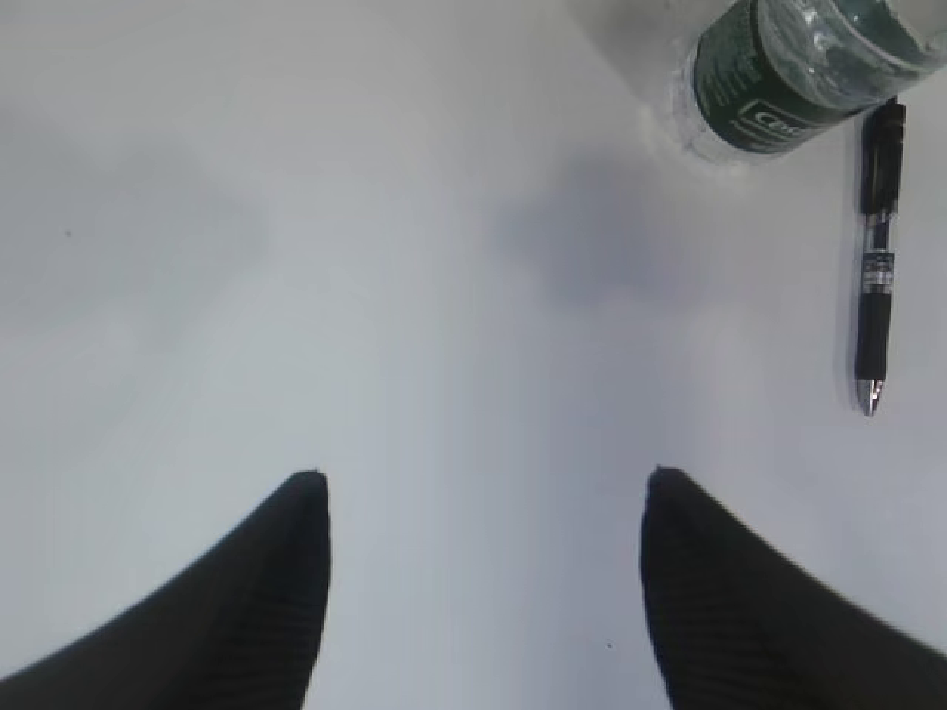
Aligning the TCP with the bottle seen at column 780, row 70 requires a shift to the right.
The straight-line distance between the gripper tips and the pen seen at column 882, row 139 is 30 cm.
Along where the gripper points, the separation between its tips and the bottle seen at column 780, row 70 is 16 cm.
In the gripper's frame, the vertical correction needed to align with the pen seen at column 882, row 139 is 4 cm up.
